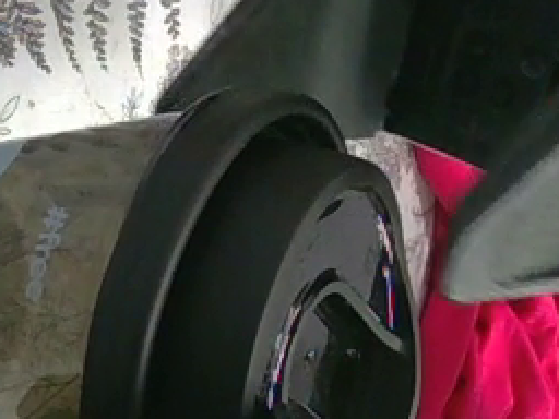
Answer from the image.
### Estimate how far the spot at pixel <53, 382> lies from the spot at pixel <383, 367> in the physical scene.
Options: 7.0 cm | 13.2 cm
7.0 cm

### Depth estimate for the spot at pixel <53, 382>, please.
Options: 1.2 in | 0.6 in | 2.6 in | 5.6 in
5.6 in

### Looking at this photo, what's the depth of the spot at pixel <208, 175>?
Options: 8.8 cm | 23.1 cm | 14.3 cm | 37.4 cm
14.3 cm

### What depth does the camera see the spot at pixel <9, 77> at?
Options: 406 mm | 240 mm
240 mm

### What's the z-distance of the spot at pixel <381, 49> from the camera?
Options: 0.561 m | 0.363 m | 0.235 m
0.235 m

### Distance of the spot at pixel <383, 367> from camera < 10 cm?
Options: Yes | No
No

